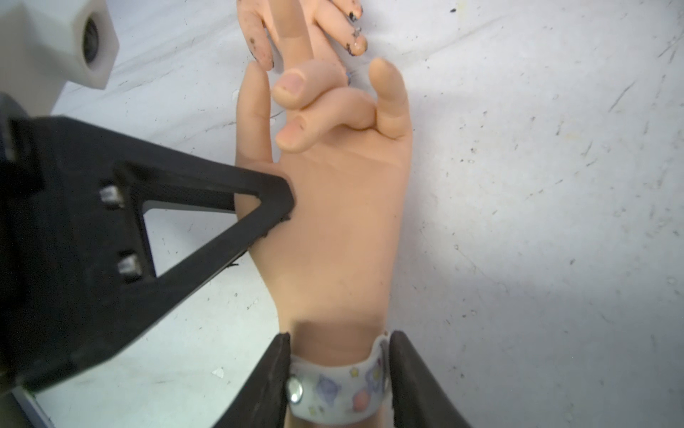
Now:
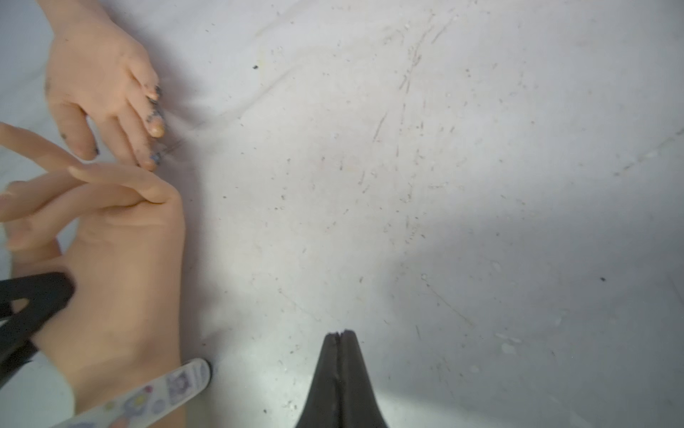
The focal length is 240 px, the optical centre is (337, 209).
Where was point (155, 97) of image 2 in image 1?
[358, 16]
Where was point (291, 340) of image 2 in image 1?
[465, 303]
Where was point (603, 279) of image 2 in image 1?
out of view
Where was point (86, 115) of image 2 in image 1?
[265, 27]
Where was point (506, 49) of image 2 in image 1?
out of view
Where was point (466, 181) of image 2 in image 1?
out of view
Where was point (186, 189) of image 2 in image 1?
hidden
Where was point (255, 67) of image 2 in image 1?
[453, 11]
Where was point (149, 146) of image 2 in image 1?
[342, 63]
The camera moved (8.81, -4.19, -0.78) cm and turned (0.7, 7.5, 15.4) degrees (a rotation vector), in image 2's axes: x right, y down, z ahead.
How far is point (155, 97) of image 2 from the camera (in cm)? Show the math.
In image 1: (358, 16)
Lens distortion: small, but non-square pixels can throw off triangulation
Depth by eye ~ 16.5 cm
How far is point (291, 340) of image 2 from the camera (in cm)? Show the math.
In image 1: (465, 303)
Lens distortion: small, but non-square pixels can throw off triangulation
Depth by eye ~ 14.2 cm
